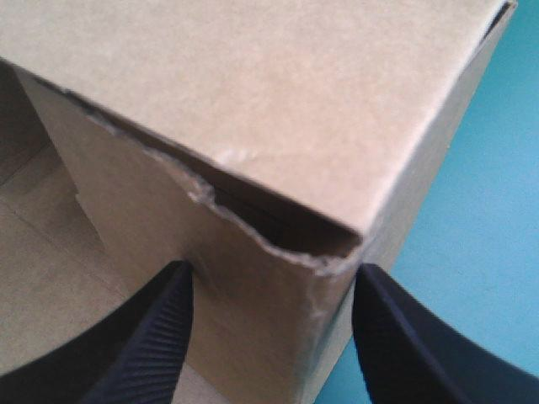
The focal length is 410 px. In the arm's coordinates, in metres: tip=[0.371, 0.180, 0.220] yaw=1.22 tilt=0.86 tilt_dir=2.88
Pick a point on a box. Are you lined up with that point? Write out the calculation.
Box: pixel (261, 142)
Going straight down, the gripper lands at: (273, 291)
Offset right in the image ≈ 0.002 m
Offset up in the image ≈ 0.020 m
Image right, in the arm's axes = (cos(yaw), sin(yaw)) = (cos(1.22), sin(1.22)) = (0.344, 0.939)
Image up, in the arm's axes = (-sin(yaw), cos(yaw)) = (-0.939, 0.344)
Move = offset right × image right + offset up × image up = 0.002 × (0.344, 0.939) + 0.020 × (-0.939, 0.344) = (-0.018, 0.009) m
Target = tip + move = (0.371, 0.180) + (-0.018, 0.009) = (0.353, 0.189) m
Length of the move = √((-0.018)² + 0.009²) = 0.02012 m
Lined up (within 0.02 m)? 0.02012 ≥ 0.02, so no
